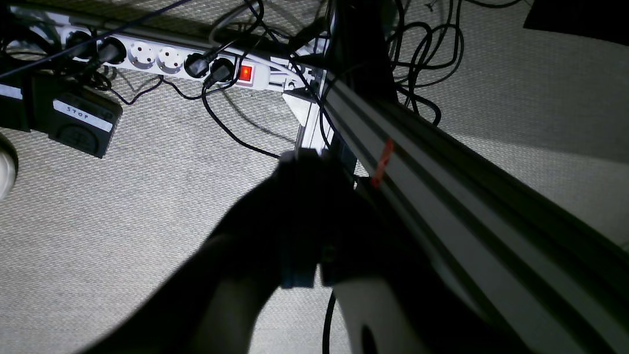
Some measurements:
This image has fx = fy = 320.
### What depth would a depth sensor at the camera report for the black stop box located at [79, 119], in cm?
53 cm.

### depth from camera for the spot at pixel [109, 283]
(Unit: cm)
72 cm.

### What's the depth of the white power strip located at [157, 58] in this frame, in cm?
47 cm.

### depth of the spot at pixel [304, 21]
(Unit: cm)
53 cm.

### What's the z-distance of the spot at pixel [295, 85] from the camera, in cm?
53 cm.

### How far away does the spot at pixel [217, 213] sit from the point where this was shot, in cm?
69 cm.

